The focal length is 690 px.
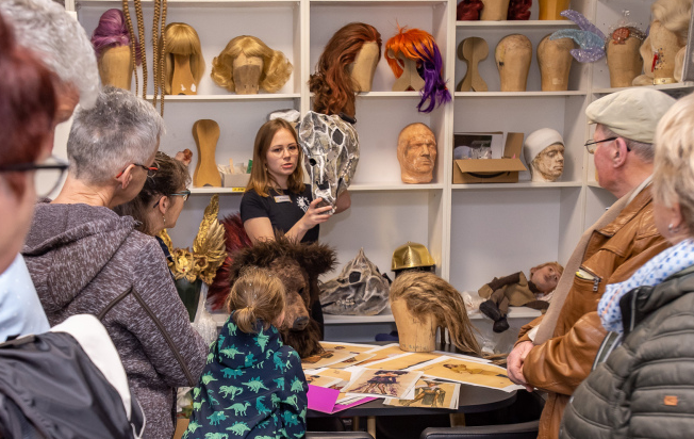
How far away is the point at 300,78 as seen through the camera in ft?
12.3

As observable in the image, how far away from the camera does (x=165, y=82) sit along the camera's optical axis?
374 cm

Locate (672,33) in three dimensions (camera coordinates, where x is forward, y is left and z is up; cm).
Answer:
(314, -148, 85)

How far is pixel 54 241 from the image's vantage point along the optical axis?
4.85 ft

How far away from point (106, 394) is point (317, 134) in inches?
88.7

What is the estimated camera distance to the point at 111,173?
1651 millimetres

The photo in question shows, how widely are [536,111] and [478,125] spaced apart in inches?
15.0

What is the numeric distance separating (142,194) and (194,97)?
159cm

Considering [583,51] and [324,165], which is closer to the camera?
[324,165]

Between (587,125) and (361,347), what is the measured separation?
211 centimetres

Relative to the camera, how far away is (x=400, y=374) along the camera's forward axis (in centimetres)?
227

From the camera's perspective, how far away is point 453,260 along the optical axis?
4.34 metres

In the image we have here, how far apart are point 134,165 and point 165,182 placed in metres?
0.59

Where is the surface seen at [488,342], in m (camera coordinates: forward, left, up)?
(3.75, -0.77, -0.67)

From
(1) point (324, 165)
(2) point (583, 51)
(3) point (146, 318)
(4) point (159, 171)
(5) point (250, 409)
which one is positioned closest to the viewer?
(3) point (146, 318)

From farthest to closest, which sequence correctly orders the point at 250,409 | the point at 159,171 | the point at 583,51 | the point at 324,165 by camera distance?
the point at 583,51, the point at 324,165, the point at 159,171, the point at 250,409

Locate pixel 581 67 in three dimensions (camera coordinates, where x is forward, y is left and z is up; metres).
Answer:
(3.99, -1.36, 0.88)

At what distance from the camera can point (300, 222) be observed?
3177 millimetres

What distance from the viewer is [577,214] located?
13.4ft

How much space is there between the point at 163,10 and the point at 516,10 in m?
1.94

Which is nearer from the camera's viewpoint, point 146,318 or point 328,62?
point 146,318

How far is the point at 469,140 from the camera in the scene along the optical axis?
404 cm

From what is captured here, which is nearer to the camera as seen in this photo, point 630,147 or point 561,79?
point 630,147
